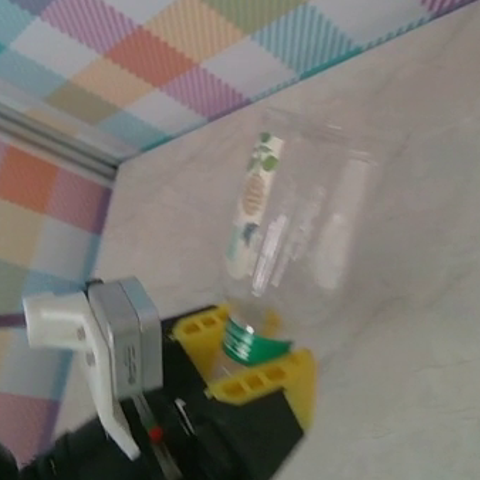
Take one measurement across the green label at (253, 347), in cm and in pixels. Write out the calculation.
Physical size ≈ 3.2 cm
Endpoints: (225, 337), (279, 357)
Size in pixels = √((279 - 225)² + (357 - 337)²) = 58 px
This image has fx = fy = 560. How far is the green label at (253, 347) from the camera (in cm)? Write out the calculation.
Depth = focal length · physical size / size in pixels = 560 · 3.2 / 58 = 30.9 cm
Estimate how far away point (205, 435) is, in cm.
26.0
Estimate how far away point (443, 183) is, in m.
0.46
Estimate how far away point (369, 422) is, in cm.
42.2
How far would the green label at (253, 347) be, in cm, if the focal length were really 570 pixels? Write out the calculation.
Depth = focal length · physical size / size in pixels = 570 · 3.2 / 58 = 31.4 cm
